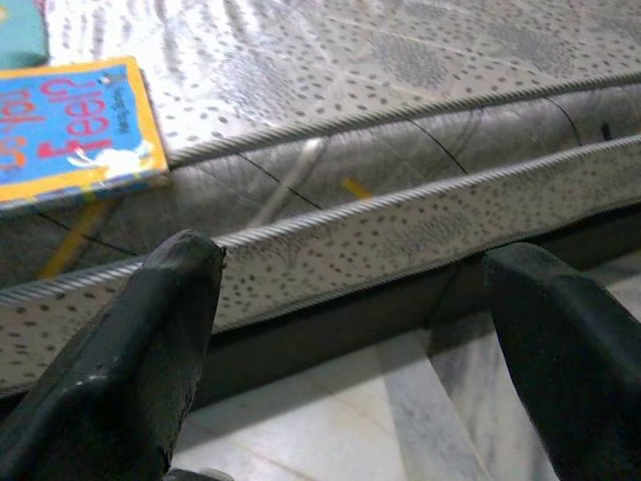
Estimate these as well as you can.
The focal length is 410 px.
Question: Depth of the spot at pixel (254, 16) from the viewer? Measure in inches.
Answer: The depth is 17.1 in.

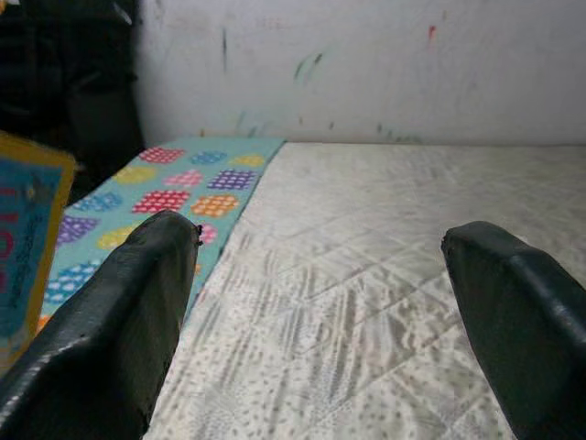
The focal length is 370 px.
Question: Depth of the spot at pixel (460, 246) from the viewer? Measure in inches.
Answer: The depth is 3.8 in.

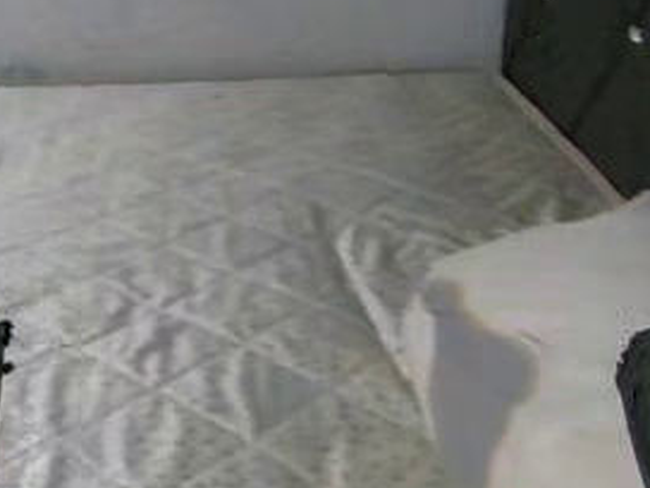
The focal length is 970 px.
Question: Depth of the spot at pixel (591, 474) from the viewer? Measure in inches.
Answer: The depth is 18.5 in.

